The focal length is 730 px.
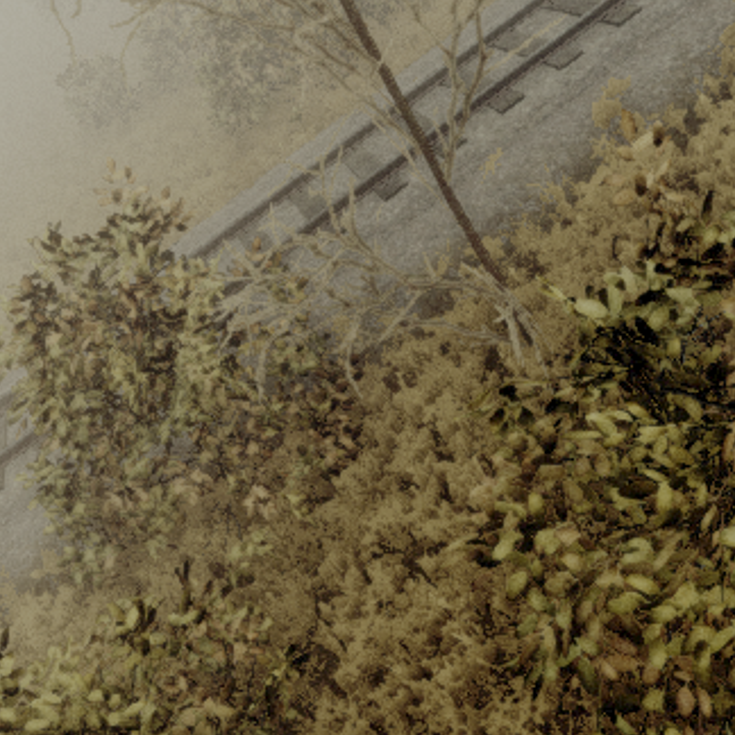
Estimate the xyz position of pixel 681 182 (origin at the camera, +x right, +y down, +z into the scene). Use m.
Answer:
(3.66, -2.17, 8.32)

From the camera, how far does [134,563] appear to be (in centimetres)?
844

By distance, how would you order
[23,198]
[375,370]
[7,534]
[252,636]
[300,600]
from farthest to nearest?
[23,198] → [7,534] → [375,370] → [300,600] → [252,636]

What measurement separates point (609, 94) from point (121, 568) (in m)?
8.48

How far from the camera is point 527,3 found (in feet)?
37.6

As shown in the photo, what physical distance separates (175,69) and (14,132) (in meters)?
11.2

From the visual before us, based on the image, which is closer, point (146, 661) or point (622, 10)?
point (146, 661)

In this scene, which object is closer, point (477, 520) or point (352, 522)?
point (477, 520)

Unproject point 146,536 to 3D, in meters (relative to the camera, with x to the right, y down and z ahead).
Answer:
(-2.49, 1.89, 8.32)

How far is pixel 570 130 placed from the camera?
933 cm

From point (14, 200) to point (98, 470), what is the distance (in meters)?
16.4

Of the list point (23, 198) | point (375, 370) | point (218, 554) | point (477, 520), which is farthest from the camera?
point (23, 198)

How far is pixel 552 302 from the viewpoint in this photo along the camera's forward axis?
7.72 meters

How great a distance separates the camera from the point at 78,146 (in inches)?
836

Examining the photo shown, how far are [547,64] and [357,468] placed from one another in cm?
667

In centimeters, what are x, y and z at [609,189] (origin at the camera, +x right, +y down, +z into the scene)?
(282, -209, 833)

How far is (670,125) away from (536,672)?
6.98m

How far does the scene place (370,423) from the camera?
26.9 feet

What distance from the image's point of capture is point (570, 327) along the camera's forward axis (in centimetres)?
729

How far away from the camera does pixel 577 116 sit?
944 centimetres

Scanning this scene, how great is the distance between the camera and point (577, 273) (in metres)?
8.00

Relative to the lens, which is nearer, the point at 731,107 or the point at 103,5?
the point at 731,107

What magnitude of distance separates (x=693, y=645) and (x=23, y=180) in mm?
23468
